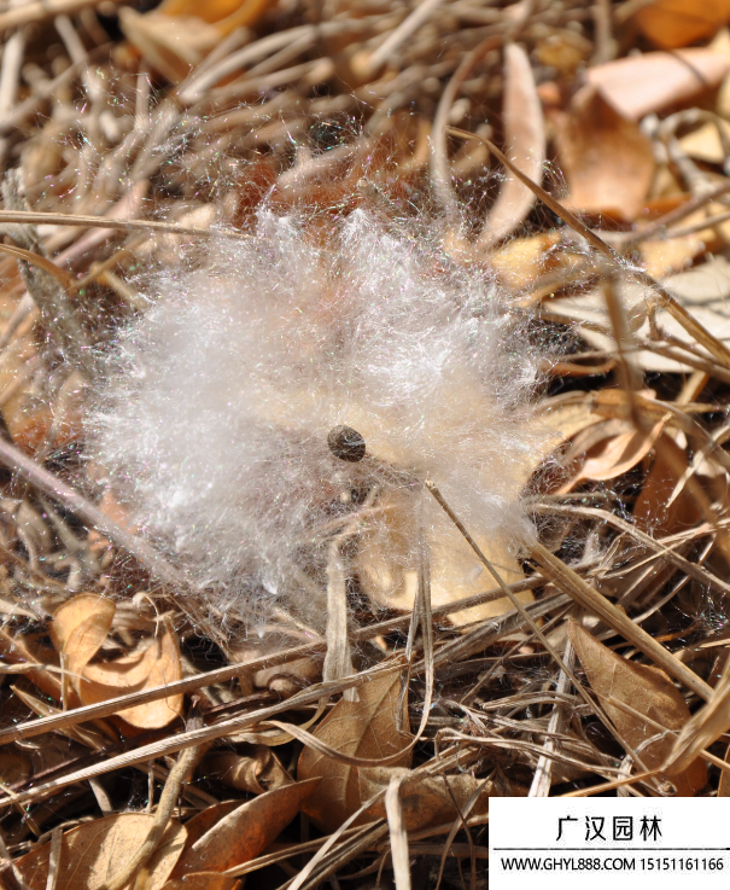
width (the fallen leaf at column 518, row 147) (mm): 6
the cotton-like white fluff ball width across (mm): 54
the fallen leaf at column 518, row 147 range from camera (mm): 152
